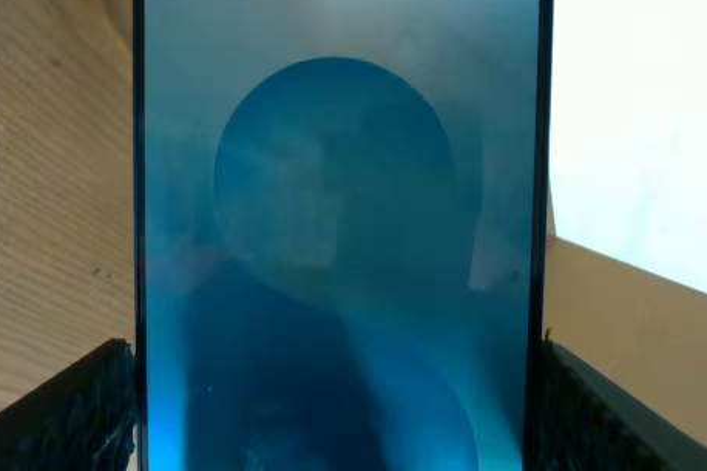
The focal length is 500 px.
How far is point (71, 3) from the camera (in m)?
0.216
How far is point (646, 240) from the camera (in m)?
0.754
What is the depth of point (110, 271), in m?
0.277
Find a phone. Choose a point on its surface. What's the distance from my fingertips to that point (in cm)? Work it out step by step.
Where the fingertips would meet: at (335, 371), depth ~ 9.5 cm
Phone: at (341, 36), depth ~ 8.4 cm
Ahead = object depth - fingertip depth = 8.4 - 9.5 = -1.1 cm
Right of the fingertips ~ 0.1 cm
Down from the fingertips ~ -6.0 cm
Distance = sqrt(ahead**2 + right**2 + down**2) = sqrt((-1.1)**2 + 0.1**2 + (-6.0)**2) = 6.1 cm
